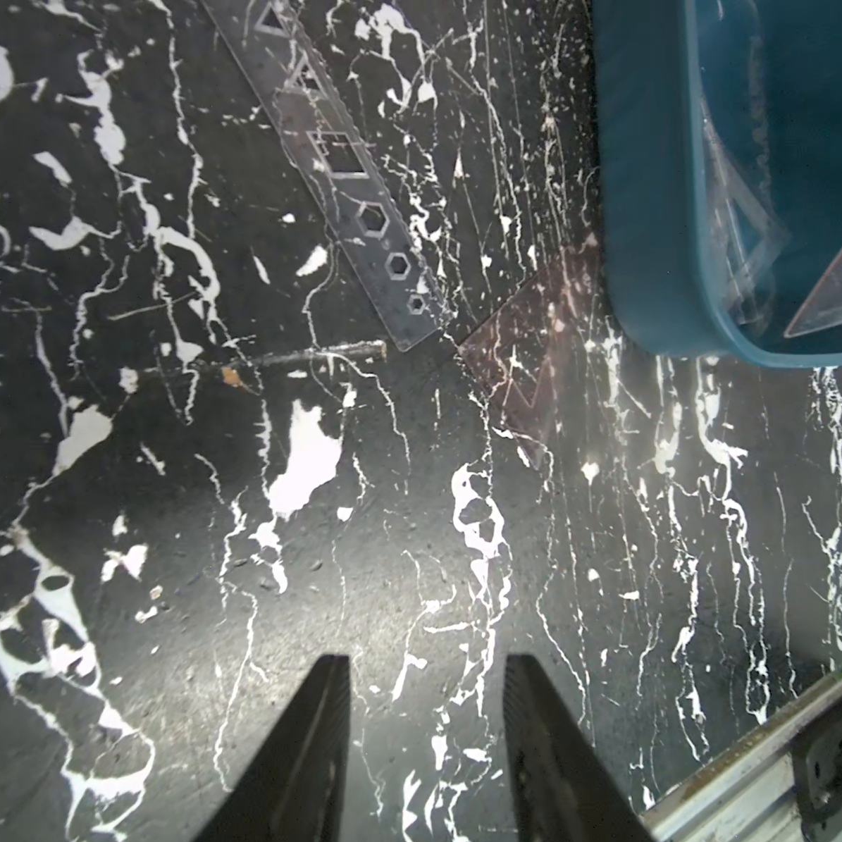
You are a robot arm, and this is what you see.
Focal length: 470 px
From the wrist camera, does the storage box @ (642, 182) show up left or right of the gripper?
Right.
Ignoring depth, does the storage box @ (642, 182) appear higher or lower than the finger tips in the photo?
Higher.
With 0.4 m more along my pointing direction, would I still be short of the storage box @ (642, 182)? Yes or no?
No.
